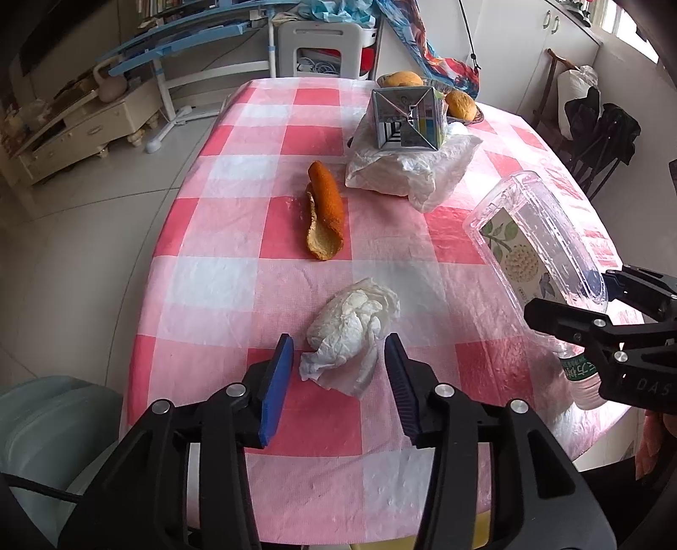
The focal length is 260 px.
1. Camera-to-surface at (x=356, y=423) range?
11.1 cm.
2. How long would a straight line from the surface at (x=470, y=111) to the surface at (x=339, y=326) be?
32.9 cm.
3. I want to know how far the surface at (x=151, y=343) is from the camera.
11.8 cm.
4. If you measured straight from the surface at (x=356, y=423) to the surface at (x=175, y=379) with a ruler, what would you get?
9.6 cm.
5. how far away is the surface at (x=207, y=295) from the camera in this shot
13.8 cm.
